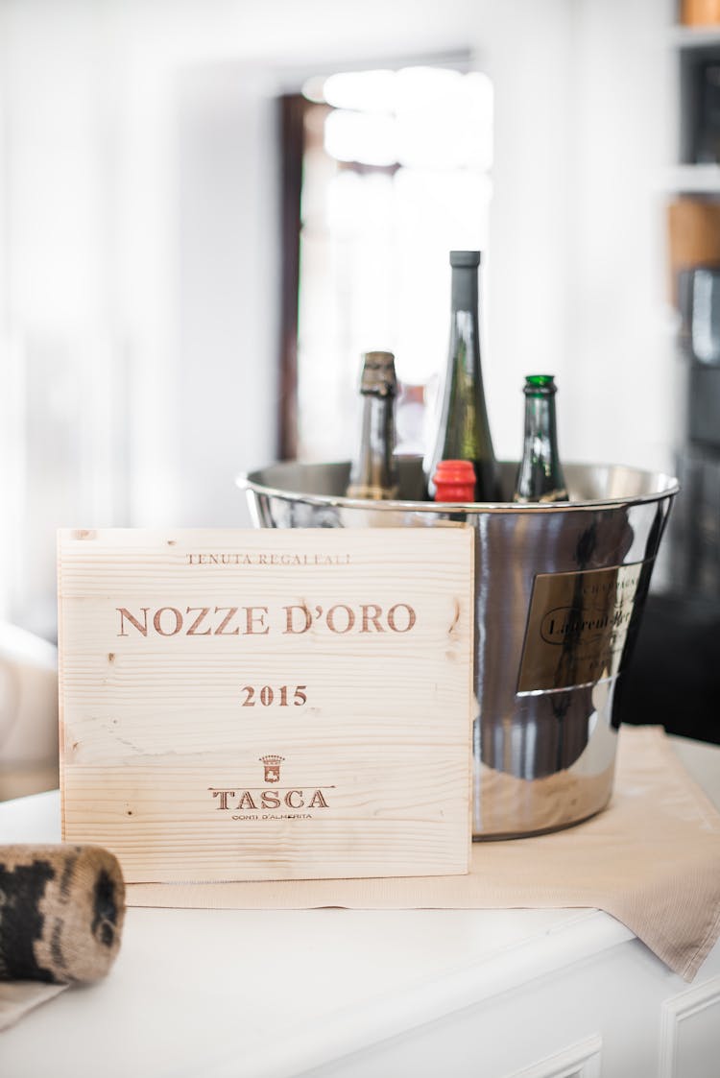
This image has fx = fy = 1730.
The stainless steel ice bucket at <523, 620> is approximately 0.33 m in width.
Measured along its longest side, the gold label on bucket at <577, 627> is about 0.14 m.
